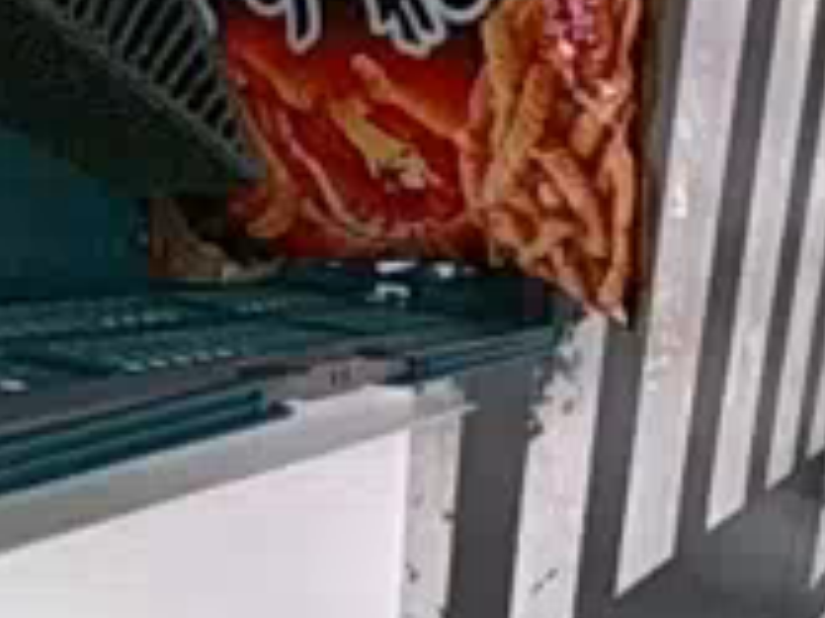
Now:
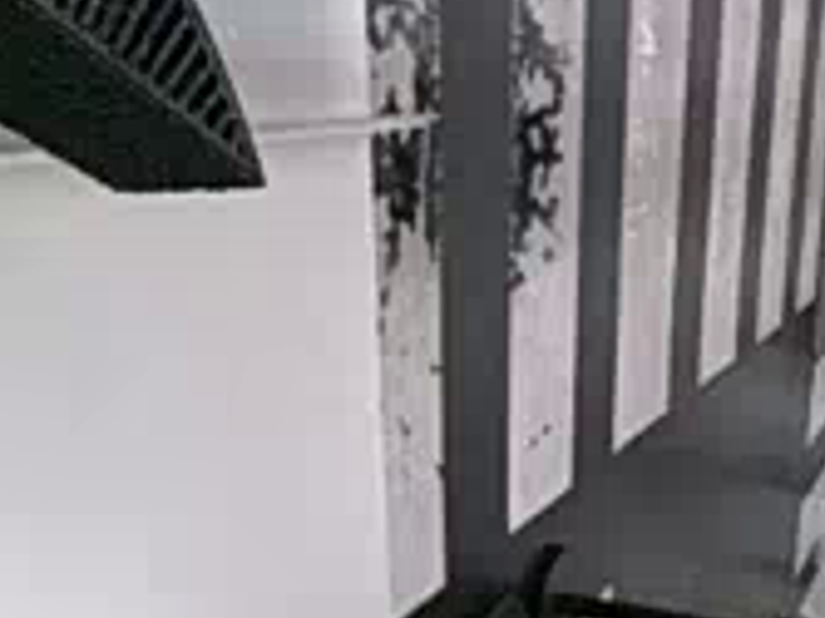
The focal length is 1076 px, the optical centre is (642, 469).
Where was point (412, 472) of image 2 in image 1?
[416, 615]
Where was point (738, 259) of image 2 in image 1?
[753, 409]
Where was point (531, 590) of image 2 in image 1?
out of view
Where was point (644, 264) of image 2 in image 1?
[661, 414]
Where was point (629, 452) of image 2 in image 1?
[631, 596]
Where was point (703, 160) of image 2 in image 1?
[727, 315]
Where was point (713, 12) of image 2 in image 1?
[747, 178]
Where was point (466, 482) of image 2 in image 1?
out of view
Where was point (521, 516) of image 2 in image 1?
out of view
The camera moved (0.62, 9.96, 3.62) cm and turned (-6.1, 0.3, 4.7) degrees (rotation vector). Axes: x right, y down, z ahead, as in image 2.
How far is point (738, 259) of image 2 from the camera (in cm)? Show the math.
In image 1: (753, 409)
Lens distortion: small
With the camera's turn undone = (753, 409) rotated by (6.1, -0.3, -4.7) degrees = (739, 284)
Disparity in y = 284 − 259 = 25 px
Pixels from centre = 284 − 469 = -185 px
Depth = (focal length × move down − pixels from centre × move ahead) ÷ disparity = (1076 × 9.96 − (-185) × 3.62) ÷ 25 = (10716.96 − (-669.7)) ÷ 25 = 11386.66 ÷ 25 = 455.5 cm
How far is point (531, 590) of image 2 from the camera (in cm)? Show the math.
In image 1: out of view, so can't triangulate
Estimated depth ≈ 291.9 cm
